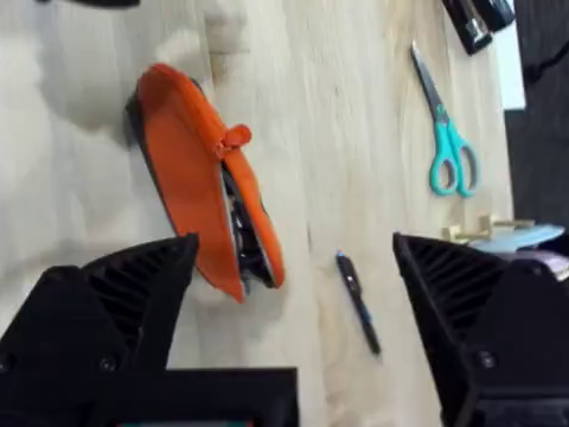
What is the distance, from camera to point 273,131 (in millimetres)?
482

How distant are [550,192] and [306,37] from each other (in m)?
1.827

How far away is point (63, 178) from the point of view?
1.337ft

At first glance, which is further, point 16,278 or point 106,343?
point 16,278

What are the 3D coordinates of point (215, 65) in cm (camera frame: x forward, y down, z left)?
(45.9, -15.7, 7.3)

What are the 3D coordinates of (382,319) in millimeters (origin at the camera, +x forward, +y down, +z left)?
(531, 130, -120)

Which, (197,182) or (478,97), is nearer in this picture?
(197,182)

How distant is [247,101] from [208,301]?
8.60 inches

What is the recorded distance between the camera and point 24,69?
0.398 m

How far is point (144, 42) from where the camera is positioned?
43.5 centimetres

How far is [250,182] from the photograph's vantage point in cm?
37.4

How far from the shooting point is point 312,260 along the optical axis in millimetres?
497

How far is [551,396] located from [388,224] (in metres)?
0.427

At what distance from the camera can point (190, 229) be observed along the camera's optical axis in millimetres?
399

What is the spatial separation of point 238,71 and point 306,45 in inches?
3.53

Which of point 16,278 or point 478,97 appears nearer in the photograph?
point 16,278

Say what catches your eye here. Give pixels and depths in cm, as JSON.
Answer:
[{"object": "pen", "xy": [358, 301], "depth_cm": 51.3}]

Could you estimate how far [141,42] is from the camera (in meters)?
0.434
